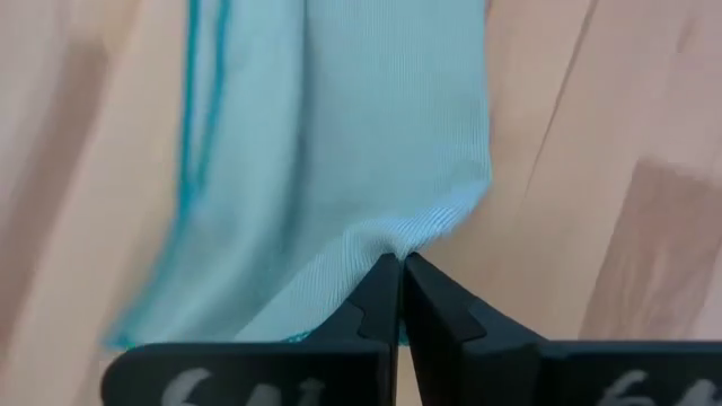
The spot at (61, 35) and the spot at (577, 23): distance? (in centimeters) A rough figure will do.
26 centimeters

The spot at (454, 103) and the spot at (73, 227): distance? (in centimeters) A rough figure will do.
20 centimeters

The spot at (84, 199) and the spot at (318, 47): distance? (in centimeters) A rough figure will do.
14 centimeters

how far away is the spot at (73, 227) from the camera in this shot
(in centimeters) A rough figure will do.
About 19 centimeters.

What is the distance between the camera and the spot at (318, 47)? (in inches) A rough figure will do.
Estimated at 7 inches.

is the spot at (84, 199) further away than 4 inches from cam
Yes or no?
yes

